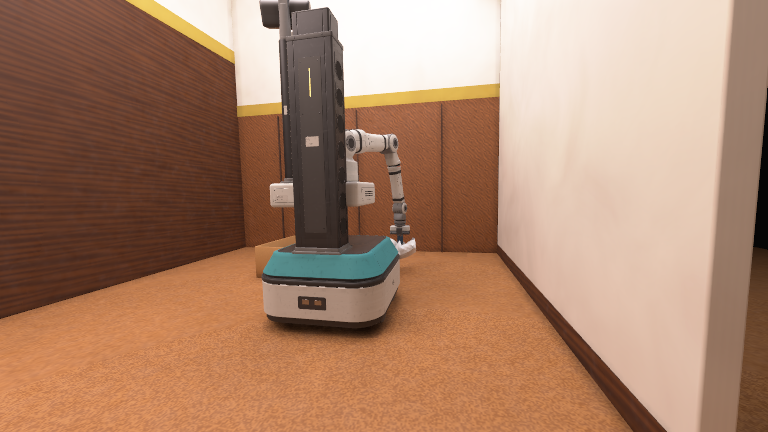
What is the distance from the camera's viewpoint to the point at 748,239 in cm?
41.0

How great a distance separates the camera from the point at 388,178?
2.325 metres

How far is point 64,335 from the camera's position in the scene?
3.422 feet

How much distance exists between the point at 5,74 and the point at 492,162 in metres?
2.500

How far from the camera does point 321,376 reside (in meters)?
0.785

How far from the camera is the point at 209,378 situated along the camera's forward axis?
0.786 metres

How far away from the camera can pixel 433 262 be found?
197.2 cm

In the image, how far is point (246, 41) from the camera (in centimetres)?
246.4

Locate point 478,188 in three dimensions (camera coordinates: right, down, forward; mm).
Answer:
(692, -201, 2195)

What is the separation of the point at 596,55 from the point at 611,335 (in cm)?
67.0

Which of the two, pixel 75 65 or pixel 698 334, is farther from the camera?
pixel 75 65

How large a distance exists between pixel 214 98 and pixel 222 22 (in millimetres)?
639

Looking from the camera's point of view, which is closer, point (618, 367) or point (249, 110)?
point (618, 367)

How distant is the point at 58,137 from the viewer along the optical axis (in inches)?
53.93

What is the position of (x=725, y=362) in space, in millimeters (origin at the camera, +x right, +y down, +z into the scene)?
(489, 210, 429)

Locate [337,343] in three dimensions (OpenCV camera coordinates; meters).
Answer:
(-0.148, 0.405, 0.953)

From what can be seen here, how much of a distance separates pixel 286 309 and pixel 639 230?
3.194ft

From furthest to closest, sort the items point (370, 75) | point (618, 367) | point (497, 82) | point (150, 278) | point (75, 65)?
1. point (370, 75)
2. point (497, 82)
3. point (150, 278)
4. point (75, 65)
5. point (618, 367)

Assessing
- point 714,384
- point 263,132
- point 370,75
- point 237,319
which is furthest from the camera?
point 263,132

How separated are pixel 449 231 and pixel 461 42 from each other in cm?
135.8

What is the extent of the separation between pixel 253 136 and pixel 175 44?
2.532 feet

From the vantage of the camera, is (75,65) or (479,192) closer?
(75,65)

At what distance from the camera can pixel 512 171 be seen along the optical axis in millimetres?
1696
